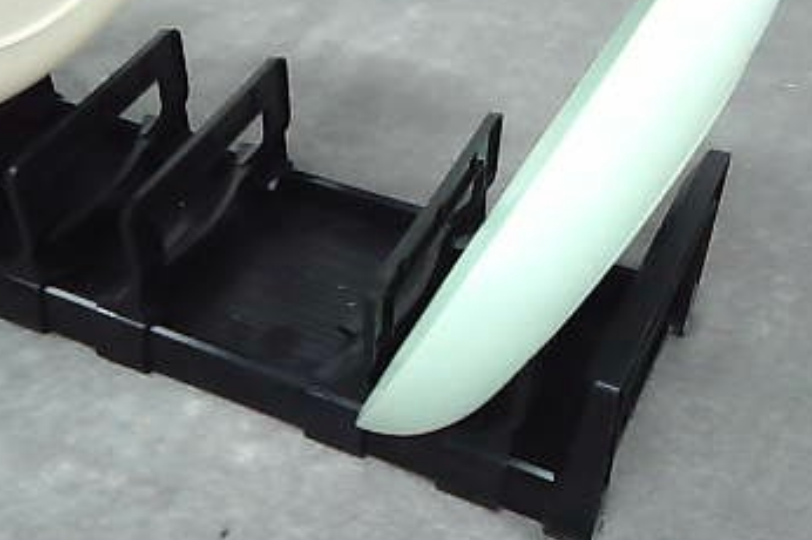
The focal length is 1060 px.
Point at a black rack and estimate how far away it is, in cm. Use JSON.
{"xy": [221, 268], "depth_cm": 42.9}
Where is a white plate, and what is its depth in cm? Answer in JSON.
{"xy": [658, 83], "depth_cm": 22.8}
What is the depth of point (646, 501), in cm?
35.3
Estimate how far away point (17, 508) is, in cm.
36.0
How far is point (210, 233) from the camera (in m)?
0.42
